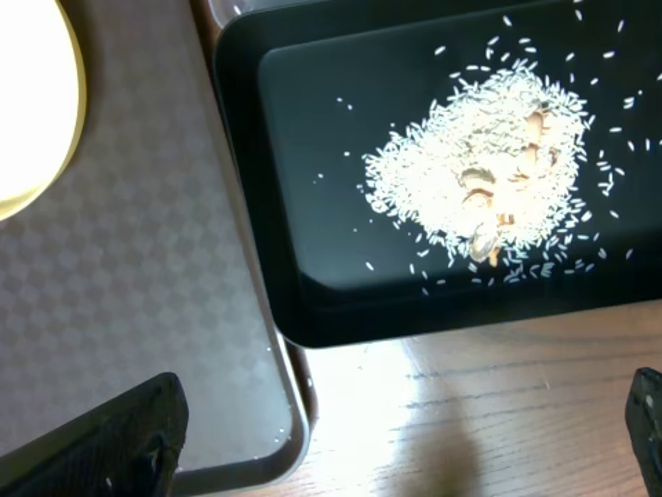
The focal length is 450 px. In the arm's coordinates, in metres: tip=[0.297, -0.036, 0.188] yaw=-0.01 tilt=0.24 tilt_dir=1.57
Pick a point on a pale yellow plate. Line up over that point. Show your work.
Pale yellow plate: pixel (22, 78)
Going straight down, the gripper lands at: (399, 243)
Gap right in the picture ~ -0.230 m
Gap up in the picture ~ 0.102 m
Picture right, in the arm's axes = (cos(yaw), sin(yaw)) = (cos(-0.01), sin(-0.01)) = (1.000, -0.010)
Picture up, in the arm's axes = (-sin(yaw), cos(yaw)) = (0.010, 1.000)
Move = gap right * picture right + gap up * picture up = -0.230 * (1.000, -0.010) + 0.102 * (0.010, 1.000) = (-0.229, 0.104) m
Goal = tip + move = (0.297, -0.036) + (-0.229, 0.104) = (0.068, 0.068) m
Length of the move = sqrt((-0.229)**2 + 0.104**2) = 0.252 m
Lined up to begin with (within 0.02 m)? 0.252 >= 0.02, so no
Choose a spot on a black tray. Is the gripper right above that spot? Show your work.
Black tray: pixel (311, 54)
Going straight down, the gripper lands at: (399, 243)
Gap right in the picture ~ -0.053 m
Gap up in the picture ~ 0.115 m
Picture right, in the arm's axes = (cos(yaw), sin(yaw)) = (cos(-0.01), sin(-0.01)) = (1.000, -0.010)
Picture up, in the arm's axes = (-sin(yaw), cos(yaw)) = (0.010, 1.000)
Move = gap right * picture right + gap up * picture up = -0.053 * (1.000, -0.010) + 0.115 * (0.010, 1.000) = (-0.052, 0.116) m
Goal = tip + move = (0.297, -0.036) + (-0.052, 0.116) = (0.245, 0.080) m
Length of the move = sqrt((-0.052)**2 + 0.116**2) = 0.127 m
Lined up (within 0.02 m)? 0.127 >= 0.02, so no
